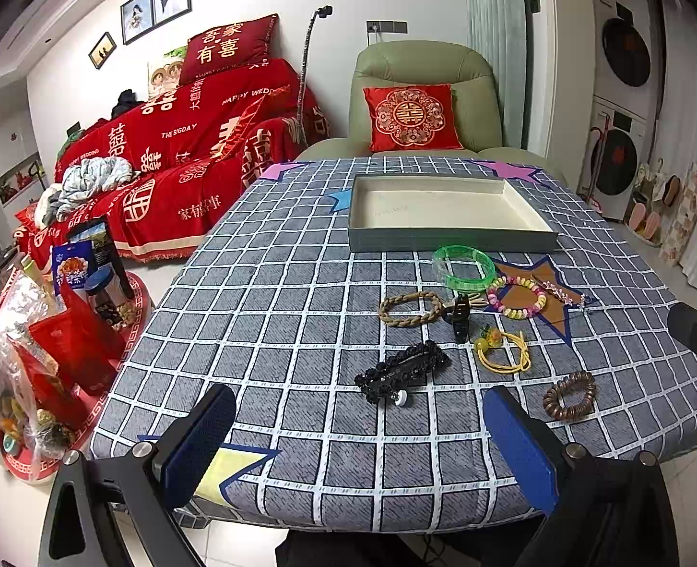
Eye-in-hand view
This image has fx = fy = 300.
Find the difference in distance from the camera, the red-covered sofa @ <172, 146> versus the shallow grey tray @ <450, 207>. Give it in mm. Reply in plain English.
The red-covered sofa @ <172, 146> is more remote from the camera than the shallow grey tray @ <450, 207> by 1092 mm.
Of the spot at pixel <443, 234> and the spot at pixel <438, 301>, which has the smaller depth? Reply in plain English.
Out of the spot at pixel <443, 234> and the spot at pixel <438, 301>, closest to the camera is the spot at pixel <438, 301>.
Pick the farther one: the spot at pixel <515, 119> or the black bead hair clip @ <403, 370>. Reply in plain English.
Of the spot at pixel <515, 119> and the black bead hair clip @ <403, 370>, the one farther from the camera is the spot at pixel <515, 119>.
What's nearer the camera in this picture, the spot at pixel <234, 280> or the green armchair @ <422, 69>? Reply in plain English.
Measured from the camera, the closer of the spot at pixel <234, 280> and the green armchair @ <422, 69> is the spot at pixel <234, 280>.
